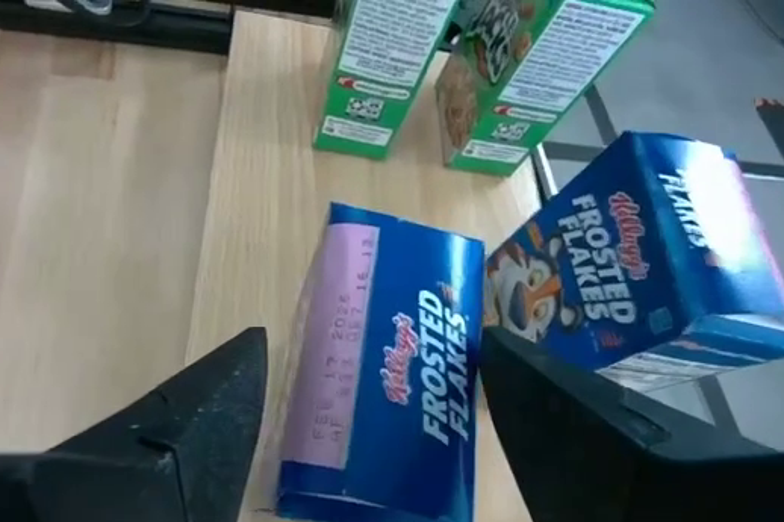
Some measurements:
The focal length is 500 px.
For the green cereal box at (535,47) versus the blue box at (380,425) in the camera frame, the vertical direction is up.
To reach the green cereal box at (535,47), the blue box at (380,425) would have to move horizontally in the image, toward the right.
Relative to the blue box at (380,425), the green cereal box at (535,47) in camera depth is farther.
